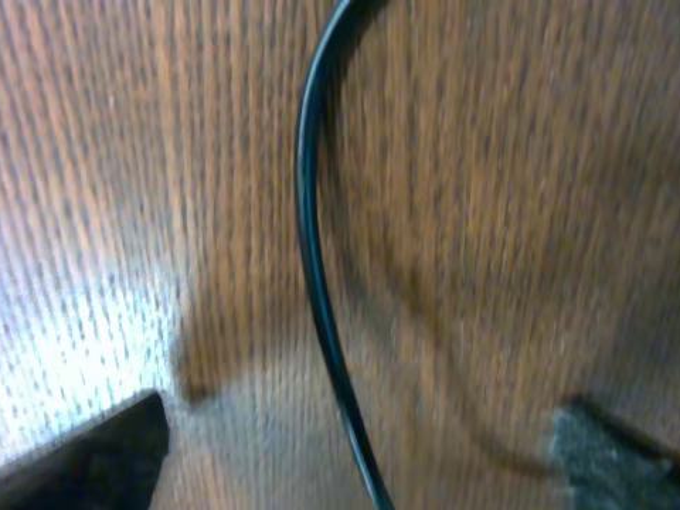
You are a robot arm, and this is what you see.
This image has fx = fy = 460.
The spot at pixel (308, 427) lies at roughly 105 mm from the camera.
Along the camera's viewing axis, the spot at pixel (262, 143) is 77 mm out.
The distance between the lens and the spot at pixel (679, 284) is 81 mm.
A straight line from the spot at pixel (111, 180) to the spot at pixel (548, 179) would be 75 mm long.
